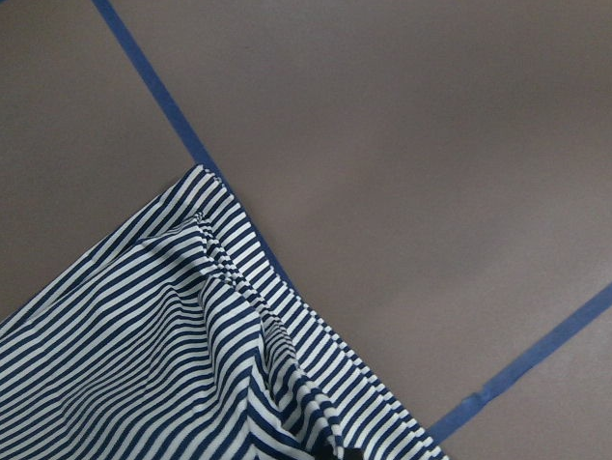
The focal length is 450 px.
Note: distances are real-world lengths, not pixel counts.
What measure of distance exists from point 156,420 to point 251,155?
164 millimetres

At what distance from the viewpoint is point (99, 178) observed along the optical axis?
28.4cm

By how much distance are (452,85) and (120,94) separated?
0.22 meters

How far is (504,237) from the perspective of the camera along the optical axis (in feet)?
0.92

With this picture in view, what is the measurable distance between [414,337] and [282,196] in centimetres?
11.7

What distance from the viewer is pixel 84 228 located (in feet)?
0.90

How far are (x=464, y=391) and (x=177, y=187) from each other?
20.7 cm

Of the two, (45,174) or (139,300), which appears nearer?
(139,300)

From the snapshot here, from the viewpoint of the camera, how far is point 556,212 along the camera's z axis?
28.6 centimetres

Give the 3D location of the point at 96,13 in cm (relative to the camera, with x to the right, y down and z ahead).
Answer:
(-14.6, -15.1, 31.2)

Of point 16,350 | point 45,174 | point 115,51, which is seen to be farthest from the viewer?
point 115,51

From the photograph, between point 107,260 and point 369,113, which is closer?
point 107,260

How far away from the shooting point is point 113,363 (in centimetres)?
25.4

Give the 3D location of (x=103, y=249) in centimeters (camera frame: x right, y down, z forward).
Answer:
(-12.0, 1.2, 26.7)

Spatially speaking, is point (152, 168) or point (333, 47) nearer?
point (152, 168)

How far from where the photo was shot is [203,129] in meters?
0.29

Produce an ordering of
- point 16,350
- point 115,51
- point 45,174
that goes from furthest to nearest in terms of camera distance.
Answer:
point 115,51, point 45,174, point 16,350

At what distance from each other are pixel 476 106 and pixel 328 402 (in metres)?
0.21

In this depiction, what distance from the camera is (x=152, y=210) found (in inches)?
10.70

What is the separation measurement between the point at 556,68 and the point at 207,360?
0.993ft

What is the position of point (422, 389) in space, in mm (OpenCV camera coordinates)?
(66, 91, 255)

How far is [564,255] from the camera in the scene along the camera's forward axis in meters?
0.28

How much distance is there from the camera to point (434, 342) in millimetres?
261
